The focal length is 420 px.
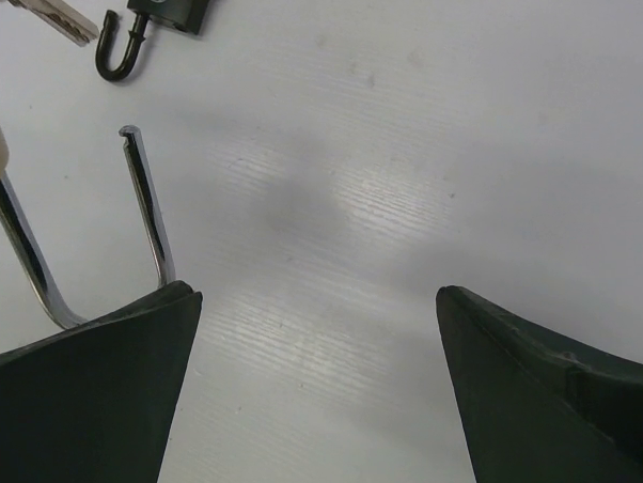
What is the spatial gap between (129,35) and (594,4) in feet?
1.066

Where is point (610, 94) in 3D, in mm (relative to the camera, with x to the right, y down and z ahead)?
(175, -89, 251)

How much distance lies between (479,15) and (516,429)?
10.44 inches

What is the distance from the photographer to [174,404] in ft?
0.423

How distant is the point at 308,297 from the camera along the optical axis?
29.0 centimetres

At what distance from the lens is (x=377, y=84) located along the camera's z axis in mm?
282

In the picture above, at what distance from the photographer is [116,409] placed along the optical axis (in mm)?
92

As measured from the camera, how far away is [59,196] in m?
0.337

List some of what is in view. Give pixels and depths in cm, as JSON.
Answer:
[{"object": "small black lock", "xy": [176, 3], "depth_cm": 29.0}]

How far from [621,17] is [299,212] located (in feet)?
0.759

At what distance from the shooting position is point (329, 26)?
0.290 meters

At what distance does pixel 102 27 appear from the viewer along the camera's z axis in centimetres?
33.0

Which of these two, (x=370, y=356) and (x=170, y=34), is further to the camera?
(x=170, y=34)

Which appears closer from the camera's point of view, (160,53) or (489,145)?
(489,145)

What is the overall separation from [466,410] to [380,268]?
6.36 inches

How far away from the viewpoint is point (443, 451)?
26.9 centimetres

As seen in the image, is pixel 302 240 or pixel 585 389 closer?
pixel 585 389

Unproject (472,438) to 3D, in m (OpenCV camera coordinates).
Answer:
(0.042, 0.055, 0.115)
